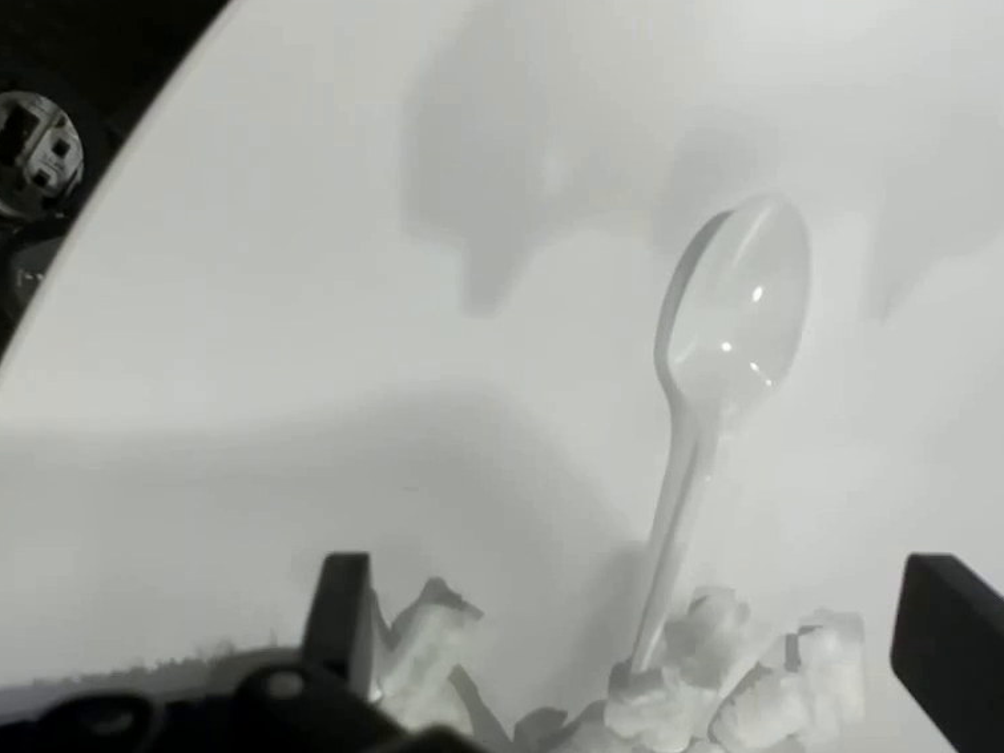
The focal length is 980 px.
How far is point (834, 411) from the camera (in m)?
0.241
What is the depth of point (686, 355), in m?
0.235
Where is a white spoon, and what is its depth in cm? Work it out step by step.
Pixel: (733, 314)
Opposite edges: (644, 668), (762, 196)
Span in the image = √((762 − 644)² + (668 − 196)²) = 487 px
True span ≈ 12.1 cm
Depth = focal length × true span / span in the image = 980 × 12.1 / 487 = 24.3 cm
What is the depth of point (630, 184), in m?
0.226
